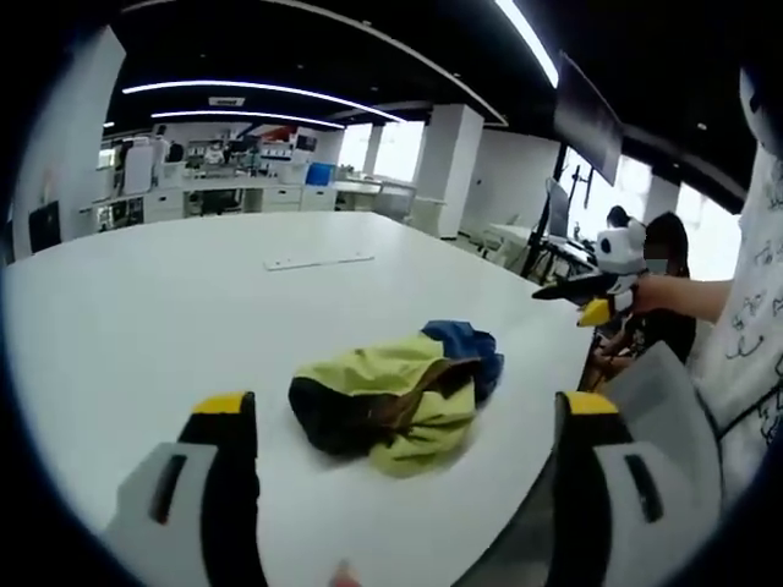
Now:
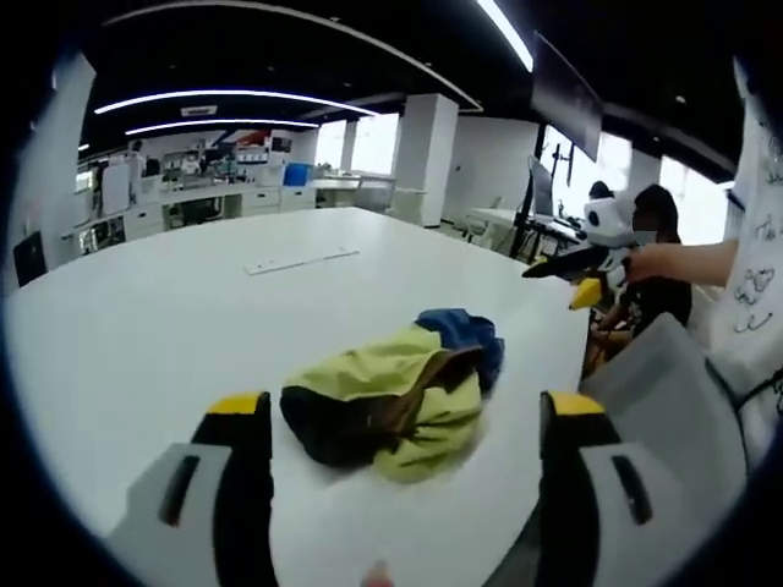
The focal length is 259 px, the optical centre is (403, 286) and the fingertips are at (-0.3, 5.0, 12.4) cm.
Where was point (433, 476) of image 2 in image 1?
[423, 473]
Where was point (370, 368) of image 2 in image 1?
[375, 368]
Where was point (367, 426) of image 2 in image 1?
[367, 419]
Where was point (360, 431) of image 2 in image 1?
[361, 423]
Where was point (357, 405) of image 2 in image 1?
[360, 400]
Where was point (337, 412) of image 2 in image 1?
[341, 405]
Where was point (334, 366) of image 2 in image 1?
[343, 362]
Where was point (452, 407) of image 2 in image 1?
[446, 411]
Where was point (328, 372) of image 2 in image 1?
[336, 367]
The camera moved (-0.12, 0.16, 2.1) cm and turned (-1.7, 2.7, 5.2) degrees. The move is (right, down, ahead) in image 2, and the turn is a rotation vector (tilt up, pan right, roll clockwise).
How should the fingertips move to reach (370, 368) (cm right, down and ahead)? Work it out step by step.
Same point in image 1: (375, 368)
Lens distortion: small
With the camera's turn undone = (375, 368) rotated by (1.7, -2.7, -5.2) degrees = (370, 363)
Shift in y = 363 - 368 = -5 px, too small to triangulate
Depth by eye ≈ 22.2 cm
Right of the camera ≈ -3.0 cm
Down from the camera ≈ 7.3 cm
Offset = (right, down, depth) - fingertips = (-3.0, 7.3, 22.2) - (-0.3, 5.0, 12.4) = (-2.7, 2.3, 9.8) cm
Between the fingers? no
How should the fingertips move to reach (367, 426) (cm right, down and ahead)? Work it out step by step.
Same point in image 1: (367, 419)
Lens distortion: large, but it has little effect on this depth
With the camera's turn undone = (367, 419) rotated by (1.7, -2.7, -5.2) degrees = (367, 413)
Shift in y = 413 - 426 = -13 px
Pixels from centre = 413 - 286 = 127 px
Depth = (focal length × move down - pixels from centre × move ahead) / shift = (259 × 0.16 - 127 × 2.1) / (-13) = (41.44 - 266.7) / (-13) = -225.26 / (-13) = 17.3 cm
Right of the camera ≈ -2.7 cm
Down from the camera ≈ 10.5 cm
Offset = (right, down, depth) - fingertips = (-2.7, 10.5, 17.3) - (-0.3, 5.0, 12.4) = (-2.4, 5.5, 4.9) cm
Between the fingers? no
